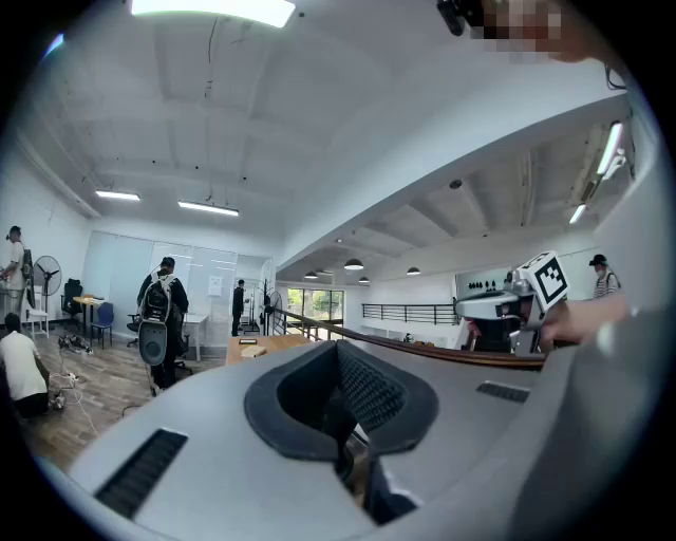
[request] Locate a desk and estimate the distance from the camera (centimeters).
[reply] (264, 341), 173 centimeters
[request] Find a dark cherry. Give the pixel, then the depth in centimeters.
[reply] I can't answer that: there isn't a dark cherry in the photo.
